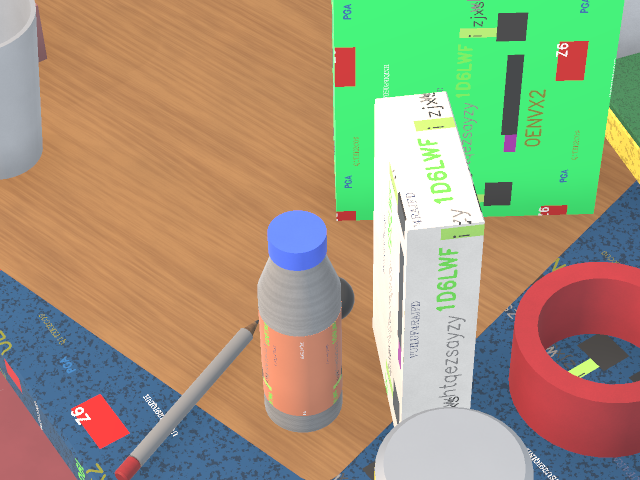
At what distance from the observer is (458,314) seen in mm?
835

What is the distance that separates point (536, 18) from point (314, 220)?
0.184 meters

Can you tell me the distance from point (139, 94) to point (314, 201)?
6.18 inches

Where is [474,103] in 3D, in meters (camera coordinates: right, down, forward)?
(0.090, -0.079, 0.971)

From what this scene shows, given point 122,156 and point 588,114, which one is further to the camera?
point 122,156

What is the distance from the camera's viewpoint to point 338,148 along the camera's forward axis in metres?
0.995

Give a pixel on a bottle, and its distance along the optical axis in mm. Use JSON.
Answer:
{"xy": [300, 325], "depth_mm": 862}

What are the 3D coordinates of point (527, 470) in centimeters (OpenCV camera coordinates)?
(9.6, 10.7, 77.6)

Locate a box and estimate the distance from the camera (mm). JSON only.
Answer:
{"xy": [424, 255], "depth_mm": 800}

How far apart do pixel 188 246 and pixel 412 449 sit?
289 mm

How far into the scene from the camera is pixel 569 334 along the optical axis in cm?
97.1

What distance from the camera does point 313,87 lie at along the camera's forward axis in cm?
112.7

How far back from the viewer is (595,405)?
882mm

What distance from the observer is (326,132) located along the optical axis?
3.597ft

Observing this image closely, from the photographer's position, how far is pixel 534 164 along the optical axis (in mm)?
1008

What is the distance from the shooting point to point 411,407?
0.885 meters

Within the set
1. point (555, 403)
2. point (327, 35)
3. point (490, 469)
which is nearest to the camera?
point (490, 469)

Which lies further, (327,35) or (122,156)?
(327,35)

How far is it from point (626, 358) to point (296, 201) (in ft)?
0.758
